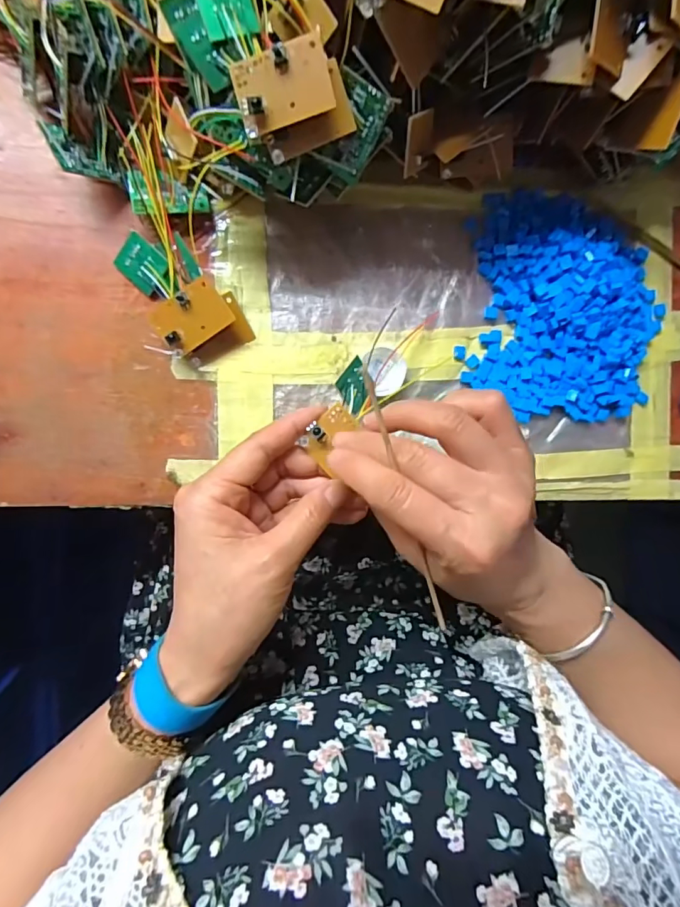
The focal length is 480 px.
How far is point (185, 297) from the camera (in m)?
0.28
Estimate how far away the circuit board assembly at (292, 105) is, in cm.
23.0
